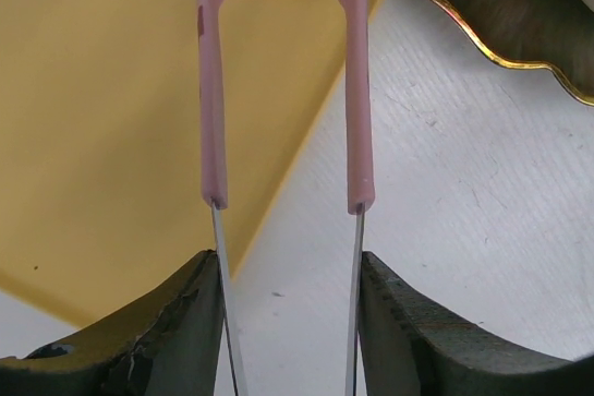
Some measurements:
1. Which way should the end effector shift to line up with the yellow tray at (x=45, y=103), left or right?
left
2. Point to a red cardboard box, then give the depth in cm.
Not in the image.
